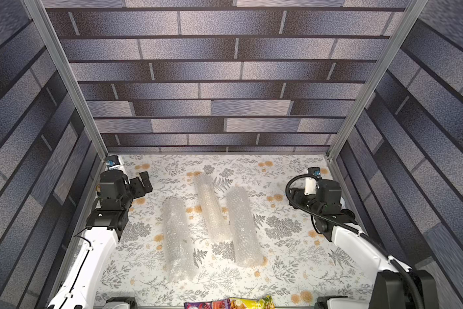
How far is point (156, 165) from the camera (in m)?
1.188
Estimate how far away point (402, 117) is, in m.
0.821
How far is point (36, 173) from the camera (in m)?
0.775
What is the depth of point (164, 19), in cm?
80.6
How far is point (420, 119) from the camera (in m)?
0.752
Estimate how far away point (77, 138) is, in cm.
104.1
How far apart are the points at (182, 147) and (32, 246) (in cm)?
75.7
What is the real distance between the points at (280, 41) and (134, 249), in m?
0.946
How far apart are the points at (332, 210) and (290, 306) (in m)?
0.363
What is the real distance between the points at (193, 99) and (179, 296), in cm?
78.1
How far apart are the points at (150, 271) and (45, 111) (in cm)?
66.9
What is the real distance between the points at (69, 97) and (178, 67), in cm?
46.6
